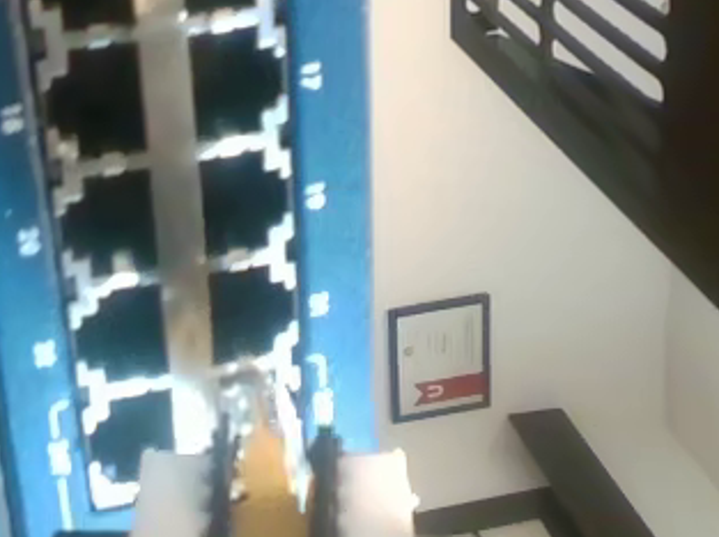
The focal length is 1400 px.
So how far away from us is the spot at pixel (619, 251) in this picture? Around 4151 millimeters
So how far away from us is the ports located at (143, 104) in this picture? Around 143 millimeters
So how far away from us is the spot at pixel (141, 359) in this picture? Around 158 millimeters
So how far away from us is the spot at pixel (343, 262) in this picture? Around 160 millimeters
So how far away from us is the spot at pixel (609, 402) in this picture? Around 4449 millimeters
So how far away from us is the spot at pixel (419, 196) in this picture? Around 3778 millimeters
